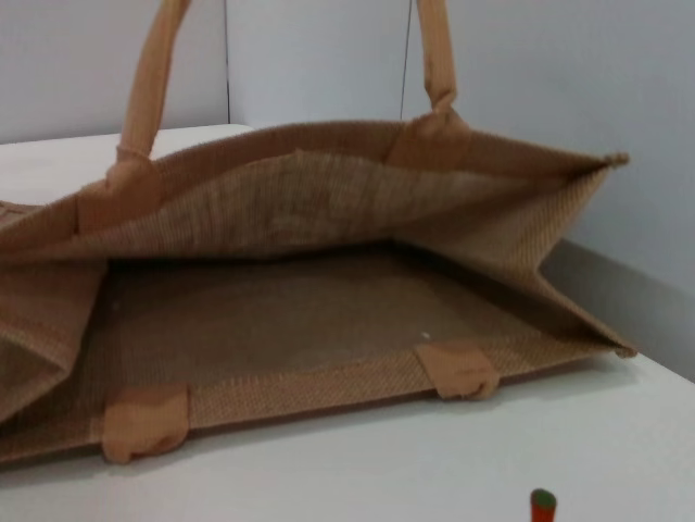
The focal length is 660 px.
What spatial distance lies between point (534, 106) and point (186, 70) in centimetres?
57.0

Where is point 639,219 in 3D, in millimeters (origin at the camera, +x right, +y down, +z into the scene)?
(187, -29, 436)

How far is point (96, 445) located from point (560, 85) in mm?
373

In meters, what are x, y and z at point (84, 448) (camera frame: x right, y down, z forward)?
(-0.118, 0.081, 0.291)

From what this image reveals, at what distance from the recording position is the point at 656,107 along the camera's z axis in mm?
408

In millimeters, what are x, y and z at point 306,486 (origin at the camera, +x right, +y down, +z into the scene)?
(-20, 92, 271)

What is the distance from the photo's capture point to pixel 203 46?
90.4cm

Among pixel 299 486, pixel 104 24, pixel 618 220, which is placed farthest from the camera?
pixel 104 24

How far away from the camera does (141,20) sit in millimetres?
897

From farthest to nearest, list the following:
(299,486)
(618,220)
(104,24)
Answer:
(104,24)
(618,220)
(299,486)

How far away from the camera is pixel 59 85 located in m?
0.881

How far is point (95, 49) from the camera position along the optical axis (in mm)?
888

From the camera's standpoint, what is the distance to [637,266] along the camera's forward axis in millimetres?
444

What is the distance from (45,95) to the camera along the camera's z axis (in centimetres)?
87.5

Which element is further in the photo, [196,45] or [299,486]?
[196,45]

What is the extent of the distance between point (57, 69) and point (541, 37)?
0.666 meters

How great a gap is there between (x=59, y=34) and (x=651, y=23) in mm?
742

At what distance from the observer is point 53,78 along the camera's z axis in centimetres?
87.4

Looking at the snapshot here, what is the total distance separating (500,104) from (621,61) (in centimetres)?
11.2

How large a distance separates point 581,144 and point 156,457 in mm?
344

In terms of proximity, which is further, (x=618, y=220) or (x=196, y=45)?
(x=196, y=45)

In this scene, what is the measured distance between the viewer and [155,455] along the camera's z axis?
28.7cm
